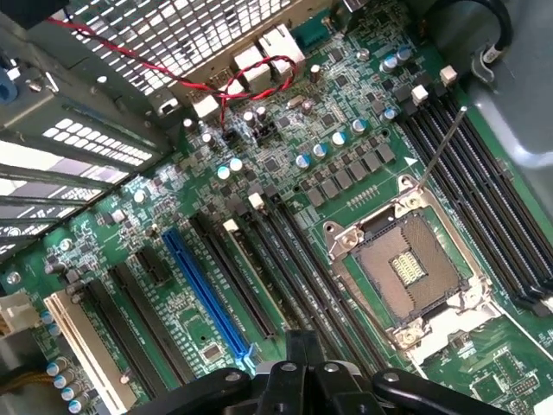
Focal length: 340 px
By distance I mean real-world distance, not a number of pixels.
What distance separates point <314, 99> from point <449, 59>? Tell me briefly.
8.8 cm
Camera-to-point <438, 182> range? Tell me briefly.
It's 21.4 cm away.
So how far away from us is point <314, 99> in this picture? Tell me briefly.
Maybe 21.8 cm.
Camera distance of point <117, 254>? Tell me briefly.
Maybe 22.2 cm.
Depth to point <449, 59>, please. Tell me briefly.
21.2 cm or so.
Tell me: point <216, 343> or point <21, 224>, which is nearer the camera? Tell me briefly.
Point <21, 224>, by the look of it.
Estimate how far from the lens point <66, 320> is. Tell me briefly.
I'd say 20.7 cm.
